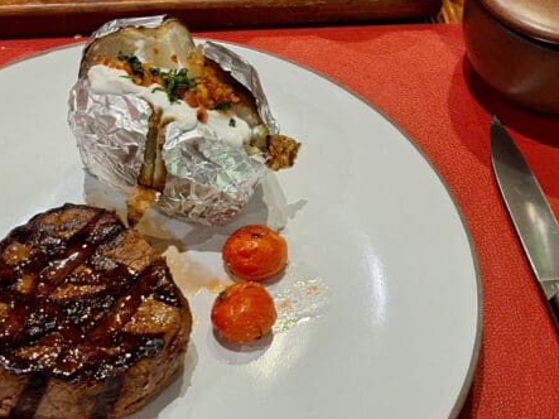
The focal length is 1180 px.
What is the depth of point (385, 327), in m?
0.513
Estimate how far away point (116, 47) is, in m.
0.556
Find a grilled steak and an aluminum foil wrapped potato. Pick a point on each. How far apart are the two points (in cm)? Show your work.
Grilled steak: pixel (72, 323), depth ≈ 48.4 cm
Aluminum foil wrapped potato: pixel (172, 120), depth ≈ 52.6 cm
Difference across the image ≈ 9.2 cm
Depth difference = 52.6 - 48.4 = 4.2 cm
Straight-line distance = √(difference across the image² + depth difference²) = √(9.2² + 4.2²) = 10.1 cm
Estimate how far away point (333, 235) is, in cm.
54.8
